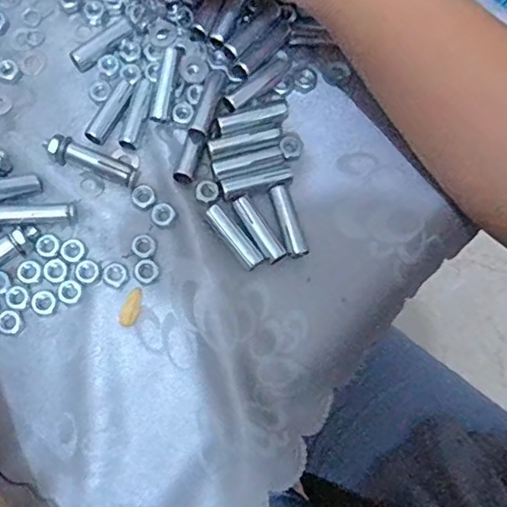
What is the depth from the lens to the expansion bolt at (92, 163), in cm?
28.6
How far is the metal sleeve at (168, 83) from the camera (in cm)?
29.5
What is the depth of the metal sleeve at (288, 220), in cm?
27.9
